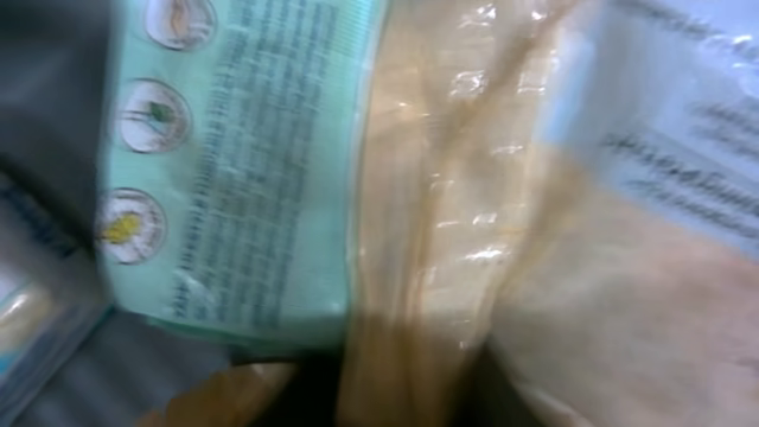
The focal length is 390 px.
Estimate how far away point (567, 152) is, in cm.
9.8
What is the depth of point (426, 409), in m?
0.076
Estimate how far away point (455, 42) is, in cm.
9.3
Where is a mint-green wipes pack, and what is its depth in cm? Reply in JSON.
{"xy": [241, 72], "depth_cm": 7.9}
